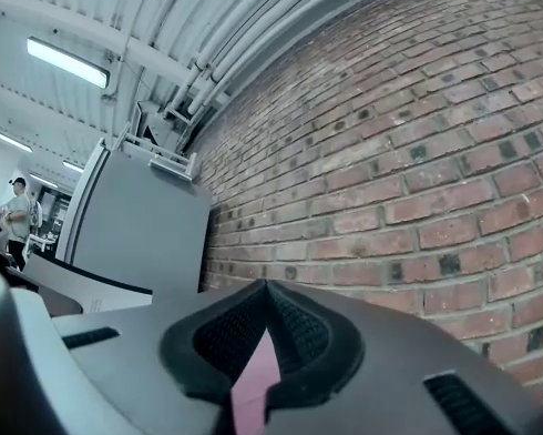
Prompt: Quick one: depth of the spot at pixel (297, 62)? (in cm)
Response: 70.3 centimeters

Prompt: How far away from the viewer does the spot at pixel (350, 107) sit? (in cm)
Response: 42.5 centimeters

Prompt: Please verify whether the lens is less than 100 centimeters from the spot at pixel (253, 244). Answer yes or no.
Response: Yes

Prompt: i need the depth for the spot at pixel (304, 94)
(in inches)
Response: 23.4 inches

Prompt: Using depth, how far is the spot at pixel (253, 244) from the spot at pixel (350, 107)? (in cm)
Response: 56.2 centimeters

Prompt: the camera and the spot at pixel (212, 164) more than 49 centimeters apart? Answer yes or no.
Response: Yes

